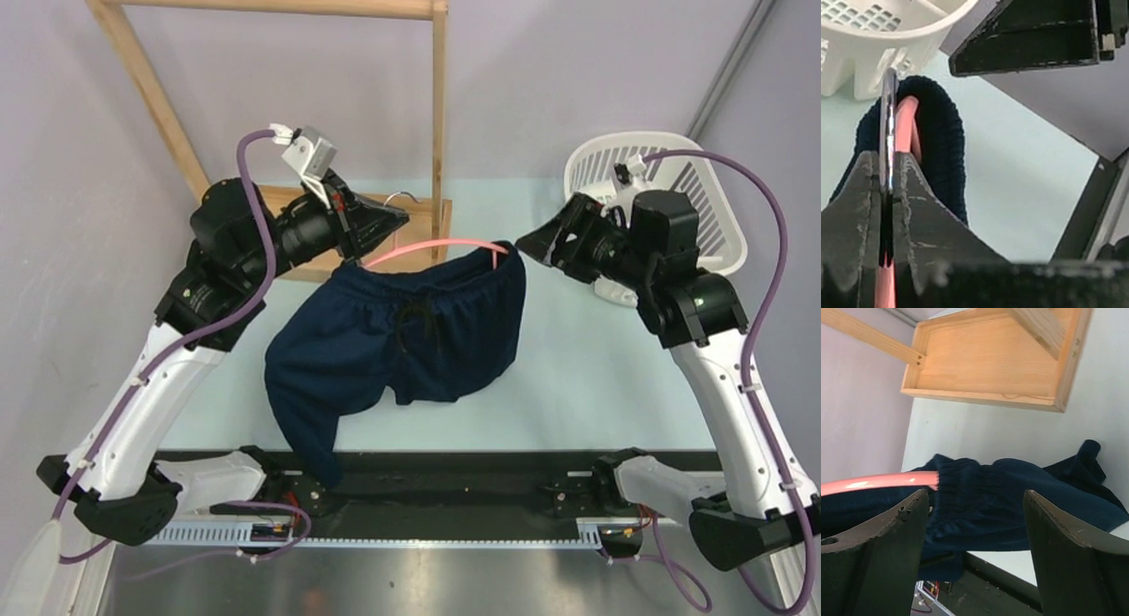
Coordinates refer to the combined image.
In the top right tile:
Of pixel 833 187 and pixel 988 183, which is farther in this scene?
pixel 988 183

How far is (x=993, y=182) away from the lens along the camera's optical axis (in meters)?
0.78

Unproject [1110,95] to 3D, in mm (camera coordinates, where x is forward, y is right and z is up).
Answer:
(886, 211, 95)

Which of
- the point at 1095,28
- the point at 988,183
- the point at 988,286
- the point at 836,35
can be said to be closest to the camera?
the point at 988,286

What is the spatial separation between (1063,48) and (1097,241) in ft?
1.71

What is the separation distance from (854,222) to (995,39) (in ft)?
0.77

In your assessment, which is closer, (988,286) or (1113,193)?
(988,286)

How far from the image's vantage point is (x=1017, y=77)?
0.93 m

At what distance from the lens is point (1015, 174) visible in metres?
0.80

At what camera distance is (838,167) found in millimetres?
689

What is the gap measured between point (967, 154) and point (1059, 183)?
14.5 centimetres

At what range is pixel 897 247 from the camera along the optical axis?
8.5cm

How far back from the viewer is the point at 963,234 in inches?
3.62

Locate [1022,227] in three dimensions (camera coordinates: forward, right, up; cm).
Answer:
(75.3, 6.1, -9.7)

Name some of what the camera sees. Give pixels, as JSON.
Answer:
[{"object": "hanger", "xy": [903, 128]}, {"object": "shorts", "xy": [942, 145]}]

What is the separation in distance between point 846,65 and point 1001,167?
271 mm

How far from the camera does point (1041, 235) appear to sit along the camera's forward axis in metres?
0.76

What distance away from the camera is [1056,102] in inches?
36.89
